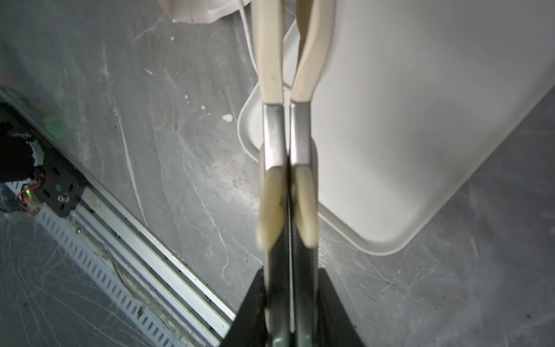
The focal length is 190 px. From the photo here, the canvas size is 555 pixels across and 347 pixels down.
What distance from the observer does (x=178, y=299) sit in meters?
0.28

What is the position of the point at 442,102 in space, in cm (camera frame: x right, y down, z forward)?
(14.6, -5.8, 18.7)

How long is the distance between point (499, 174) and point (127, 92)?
447 mm

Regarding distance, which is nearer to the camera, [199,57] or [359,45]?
[359,45]

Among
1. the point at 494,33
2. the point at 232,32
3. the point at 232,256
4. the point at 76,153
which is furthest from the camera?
the point at 76,153

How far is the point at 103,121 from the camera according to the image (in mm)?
282

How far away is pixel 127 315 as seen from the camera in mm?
297

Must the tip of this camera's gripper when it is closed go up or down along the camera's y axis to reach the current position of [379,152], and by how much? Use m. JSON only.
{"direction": "up", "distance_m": 0.065}

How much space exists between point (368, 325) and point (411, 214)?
0.13m

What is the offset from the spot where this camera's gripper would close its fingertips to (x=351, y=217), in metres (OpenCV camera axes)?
(0.069, 0.002, 0.124)

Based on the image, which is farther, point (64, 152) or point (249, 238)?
point (64, 152)

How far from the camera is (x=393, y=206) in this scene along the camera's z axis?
0.21 metres

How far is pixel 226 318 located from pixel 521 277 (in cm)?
33.7

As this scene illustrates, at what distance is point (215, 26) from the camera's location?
9.25 inches

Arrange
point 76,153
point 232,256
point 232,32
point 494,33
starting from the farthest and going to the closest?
point 76,153, point 232,256, point 232,32, point 494,33

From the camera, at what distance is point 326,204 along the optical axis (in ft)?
0.73

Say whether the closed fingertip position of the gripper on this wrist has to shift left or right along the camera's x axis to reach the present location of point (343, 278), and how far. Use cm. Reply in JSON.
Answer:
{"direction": "right", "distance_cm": 6.3}

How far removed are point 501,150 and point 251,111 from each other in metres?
0.25

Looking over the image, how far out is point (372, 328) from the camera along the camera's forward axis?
227 mm

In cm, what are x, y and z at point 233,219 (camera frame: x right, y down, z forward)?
(-7.4, 6.3, 25.2)

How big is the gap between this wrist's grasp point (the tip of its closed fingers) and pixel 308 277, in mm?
29

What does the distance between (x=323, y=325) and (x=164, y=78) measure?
305 millimetres

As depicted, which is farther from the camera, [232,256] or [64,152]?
[64,152]

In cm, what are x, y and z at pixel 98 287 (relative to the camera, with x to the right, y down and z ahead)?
(-30.0, 17.5, 30.3)

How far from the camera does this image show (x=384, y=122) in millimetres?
200

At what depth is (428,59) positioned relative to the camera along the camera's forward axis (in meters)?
0.19

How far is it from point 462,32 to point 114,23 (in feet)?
1.35
